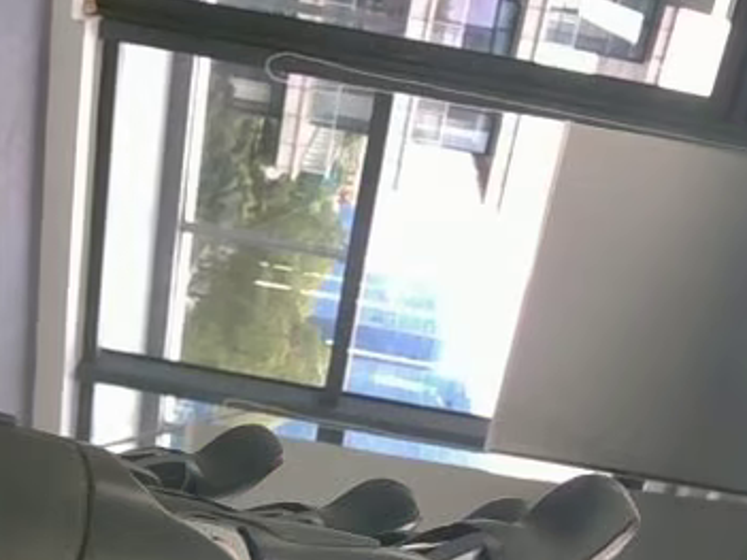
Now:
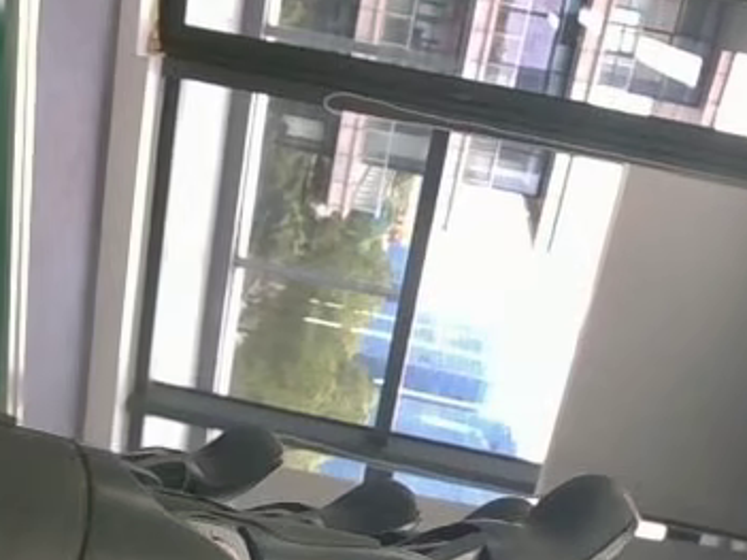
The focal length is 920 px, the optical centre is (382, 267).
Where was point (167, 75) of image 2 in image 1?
[104, 39]
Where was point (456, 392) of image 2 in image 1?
[410, 351]
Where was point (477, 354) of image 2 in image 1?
[430, 313]
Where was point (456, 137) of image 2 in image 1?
[402, 98]
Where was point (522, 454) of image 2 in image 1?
[475, 410]
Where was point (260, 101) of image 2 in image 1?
[203, 63]
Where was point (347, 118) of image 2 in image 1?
[294, 79]
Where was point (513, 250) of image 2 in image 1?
[463, 207]
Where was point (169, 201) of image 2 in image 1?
[112, 166]
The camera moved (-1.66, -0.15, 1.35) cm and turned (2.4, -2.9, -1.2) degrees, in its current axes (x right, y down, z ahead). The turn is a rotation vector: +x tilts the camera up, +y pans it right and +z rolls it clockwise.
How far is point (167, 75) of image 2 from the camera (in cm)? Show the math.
Match in image 1: (104, 39)
Lens distortion: small
With the camera's turn undone = (104, 39) rotated by (-2.4, 2.9, 1.2) degrees = (161, 77)
Disparity in x = 161 - 167 = -6 px, too small to triangulate
Depth: about 232.2 cm
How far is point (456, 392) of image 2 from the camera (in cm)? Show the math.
Match in image 1: (410, 351)
Lens distortion: small
With the camera's turn undone = (410, 351) rotated by (-2.4, 2.9, 1.2) degrees = (455, 391)
Disparity in x = 455 - 456 = -1 px, too small to triangulate
Depth: about 256.6 cm
